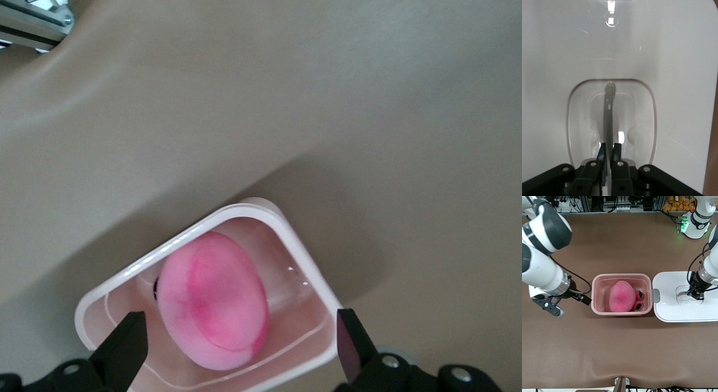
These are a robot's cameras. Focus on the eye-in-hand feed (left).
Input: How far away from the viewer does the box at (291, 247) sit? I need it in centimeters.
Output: 36 cm
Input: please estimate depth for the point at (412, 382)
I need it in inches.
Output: 4 in
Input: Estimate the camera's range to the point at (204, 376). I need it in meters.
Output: 0.51 m
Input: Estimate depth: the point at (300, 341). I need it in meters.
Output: 0.45 m
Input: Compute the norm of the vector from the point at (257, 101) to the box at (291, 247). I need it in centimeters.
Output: 23 cm
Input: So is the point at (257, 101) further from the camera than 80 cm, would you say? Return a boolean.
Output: false
